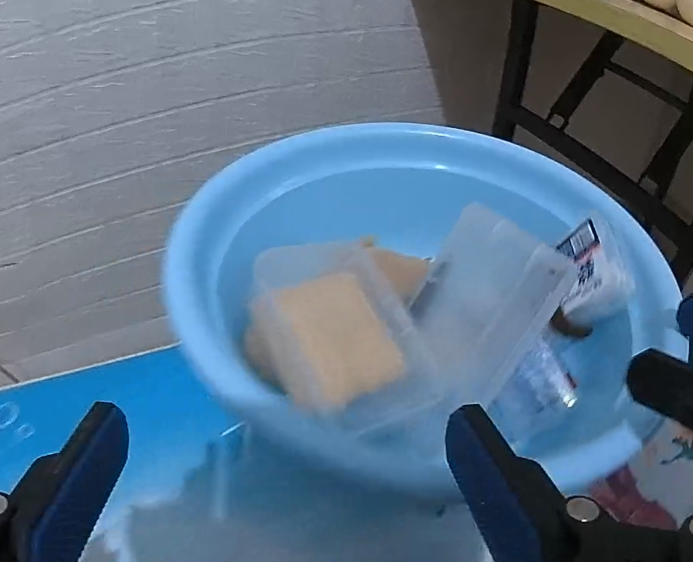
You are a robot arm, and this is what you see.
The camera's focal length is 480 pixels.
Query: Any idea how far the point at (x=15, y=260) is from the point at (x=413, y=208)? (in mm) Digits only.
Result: 615
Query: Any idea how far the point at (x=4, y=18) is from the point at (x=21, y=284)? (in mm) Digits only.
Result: 421
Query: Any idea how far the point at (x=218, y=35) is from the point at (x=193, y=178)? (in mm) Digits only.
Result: 220
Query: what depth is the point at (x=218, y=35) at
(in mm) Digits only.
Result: 550
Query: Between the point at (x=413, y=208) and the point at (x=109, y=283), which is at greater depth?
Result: point at (x=109, y=283)
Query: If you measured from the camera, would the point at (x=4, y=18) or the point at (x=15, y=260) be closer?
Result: point at (x=4, y=18)
